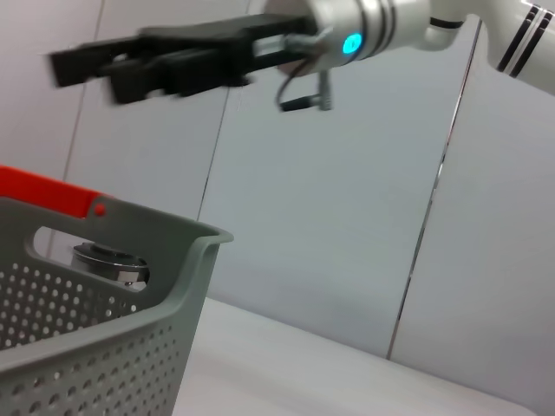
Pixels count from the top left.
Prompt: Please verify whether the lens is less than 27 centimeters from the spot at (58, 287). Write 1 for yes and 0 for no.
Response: 0

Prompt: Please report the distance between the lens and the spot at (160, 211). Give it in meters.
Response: Its depth is about 0.386 meters.

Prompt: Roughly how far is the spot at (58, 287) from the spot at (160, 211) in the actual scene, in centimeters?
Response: Roughly 10.3 centimeters in a straight line.

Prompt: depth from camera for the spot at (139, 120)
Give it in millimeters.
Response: It's 864 millimeters away.

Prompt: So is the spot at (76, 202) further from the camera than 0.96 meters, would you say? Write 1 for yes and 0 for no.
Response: 0

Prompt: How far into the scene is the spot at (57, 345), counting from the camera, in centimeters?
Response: Roughly 19.5 centimeters from the viewpoint.

